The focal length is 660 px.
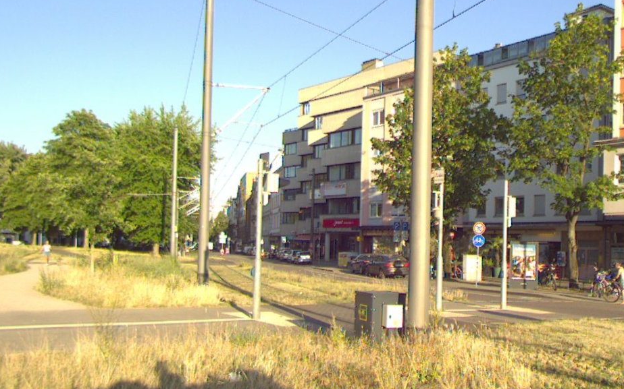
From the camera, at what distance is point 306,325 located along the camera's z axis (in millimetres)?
9551

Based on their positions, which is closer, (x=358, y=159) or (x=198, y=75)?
(x=198, y=75)

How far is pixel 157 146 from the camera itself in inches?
2852

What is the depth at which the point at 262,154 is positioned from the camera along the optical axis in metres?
14.1

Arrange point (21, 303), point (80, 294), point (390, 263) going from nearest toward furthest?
point (21, 303)
point (80, 294)
point (390, 263)

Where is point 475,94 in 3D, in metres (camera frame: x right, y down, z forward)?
(11.16, -6.55, 44.71)

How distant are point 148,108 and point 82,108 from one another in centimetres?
1233

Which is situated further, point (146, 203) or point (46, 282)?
point (146, 203)

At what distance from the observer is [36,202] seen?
81.2 meters

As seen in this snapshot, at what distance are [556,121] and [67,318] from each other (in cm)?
2836

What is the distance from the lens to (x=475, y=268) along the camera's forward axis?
42675 millimetres

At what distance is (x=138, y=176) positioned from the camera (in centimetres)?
7223

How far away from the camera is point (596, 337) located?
988cm

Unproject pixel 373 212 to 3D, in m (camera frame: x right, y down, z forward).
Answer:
(6.19, 1.73, 65.34)

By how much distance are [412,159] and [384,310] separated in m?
2.09

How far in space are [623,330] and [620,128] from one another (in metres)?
30.2

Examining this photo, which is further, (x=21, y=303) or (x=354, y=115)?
(x=354, y=115)

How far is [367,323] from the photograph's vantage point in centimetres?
915

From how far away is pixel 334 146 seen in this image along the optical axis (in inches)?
3164

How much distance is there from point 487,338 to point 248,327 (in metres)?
3.58

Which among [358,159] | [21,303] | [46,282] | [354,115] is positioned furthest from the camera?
[354,115]

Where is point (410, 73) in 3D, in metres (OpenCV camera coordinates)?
(1.38, -1.61, 9.19)

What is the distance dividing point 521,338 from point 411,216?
2578 mm
